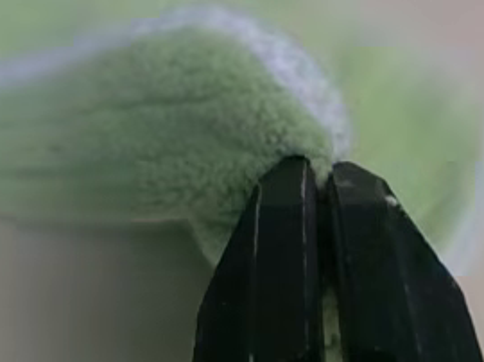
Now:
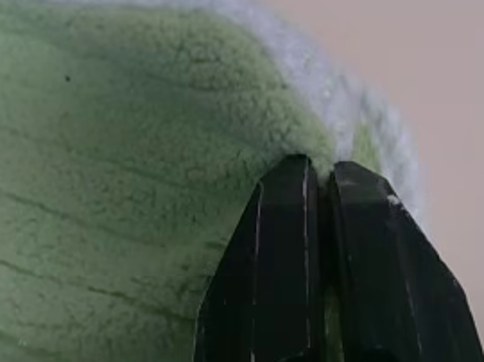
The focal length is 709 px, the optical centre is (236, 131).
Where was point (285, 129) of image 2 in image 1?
moved
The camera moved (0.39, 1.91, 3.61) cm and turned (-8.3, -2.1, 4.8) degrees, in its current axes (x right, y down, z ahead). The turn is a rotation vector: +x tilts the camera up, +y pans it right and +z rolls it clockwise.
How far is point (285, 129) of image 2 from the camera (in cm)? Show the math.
Same point in image 1: it moved, so can't triangulate
Estimated depth: about 13.7 cm
